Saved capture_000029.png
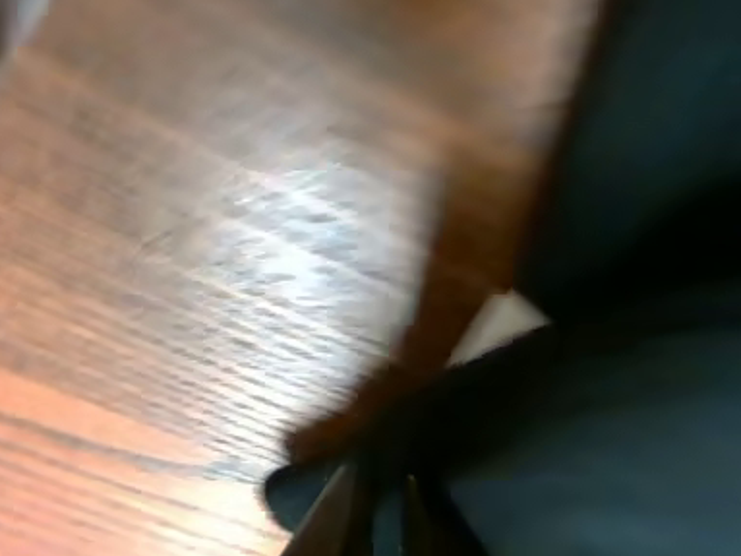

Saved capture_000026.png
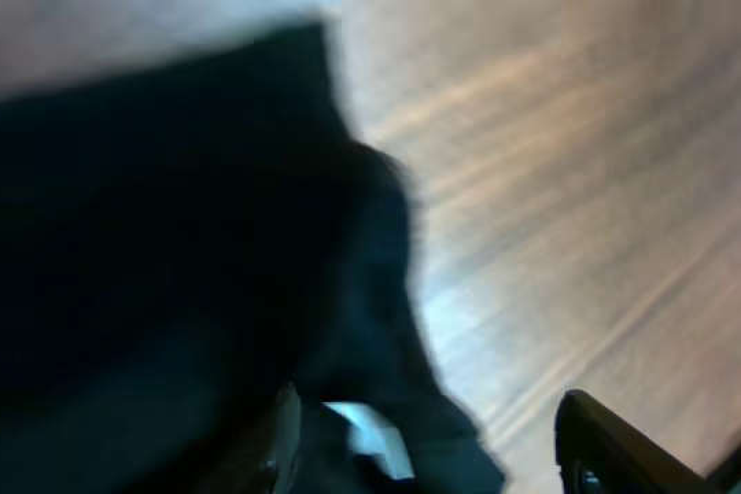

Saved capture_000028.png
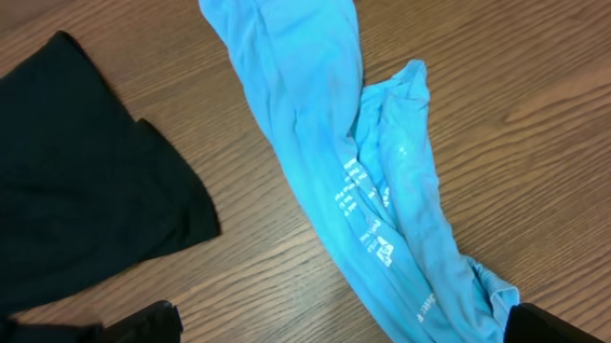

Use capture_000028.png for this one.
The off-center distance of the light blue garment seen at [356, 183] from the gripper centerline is 12 mm right.
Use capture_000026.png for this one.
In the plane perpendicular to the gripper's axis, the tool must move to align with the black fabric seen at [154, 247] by 97 mm left and 3 mm up.
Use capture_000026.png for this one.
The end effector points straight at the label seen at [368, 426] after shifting 29 mm left and 98 mm down.
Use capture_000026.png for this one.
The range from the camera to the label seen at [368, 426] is 213 mm.
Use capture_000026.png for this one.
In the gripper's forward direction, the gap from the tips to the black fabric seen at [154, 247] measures 70 mm.
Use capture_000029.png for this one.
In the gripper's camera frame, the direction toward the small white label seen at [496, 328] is up.
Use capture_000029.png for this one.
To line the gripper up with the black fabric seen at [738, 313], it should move 48 mm right and 30 mm up.
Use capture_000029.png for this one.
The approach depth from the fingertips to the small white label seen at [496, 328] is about 13 mm.
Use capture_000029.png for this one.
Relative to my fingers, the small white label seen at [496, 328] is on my right.
